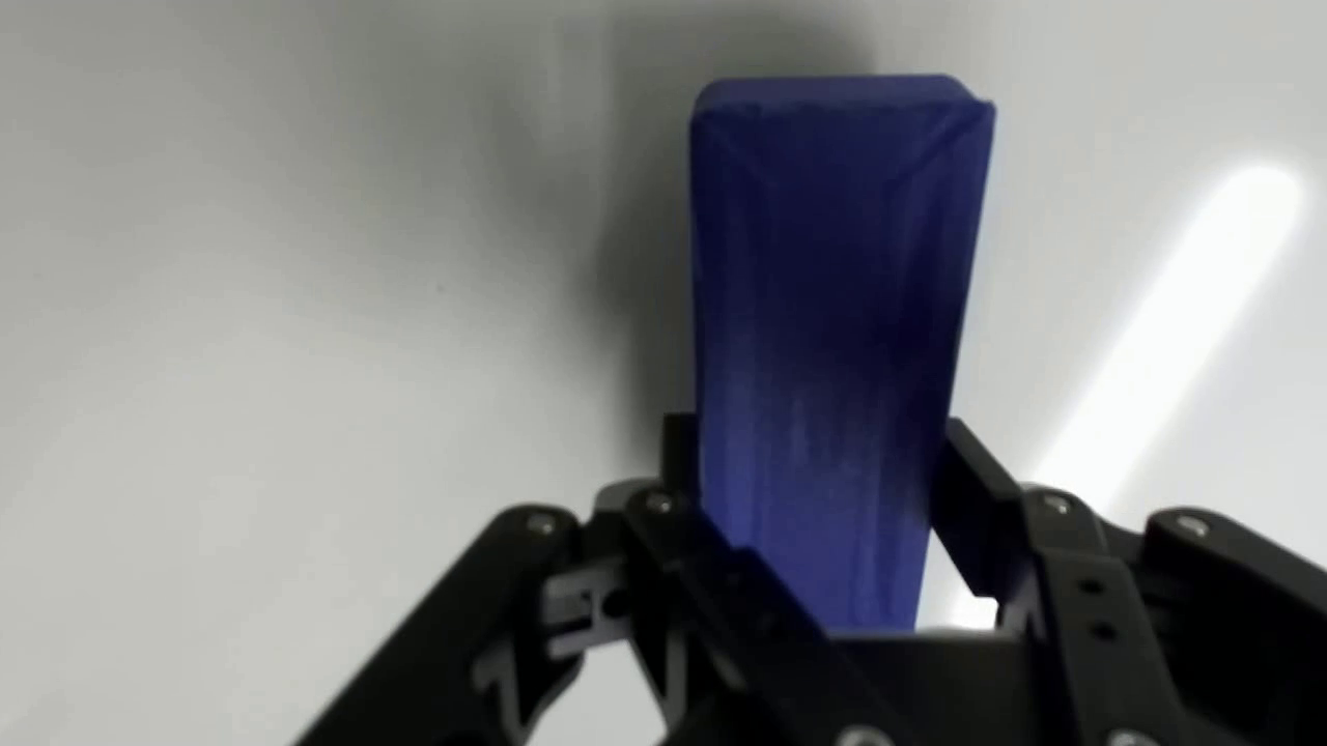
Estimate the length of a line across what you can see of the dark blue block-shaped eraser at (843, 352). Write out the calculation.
Real size ≈ 4.8 cm
Edges: (697, 352), (956, 352)
Apparent size = 956 - 697 = 259 px
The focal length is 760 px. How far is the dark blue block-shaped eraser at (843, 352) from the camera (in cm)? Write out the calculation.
Distance from the camera = focal length · real size / apparent size = 760 · 4.8 / 259 = 14.1 cm
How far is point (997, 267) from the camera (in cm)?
18.6
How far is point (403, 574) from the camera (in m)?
0.228
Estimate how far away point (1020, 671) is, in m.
0.090
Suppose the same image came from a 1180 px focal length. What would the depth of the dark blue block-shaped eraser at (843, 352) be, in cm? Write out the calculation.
Distance from the camera = focal length · real size / apparent size = 1180 · 4.8 / 259 = 21.9 cm
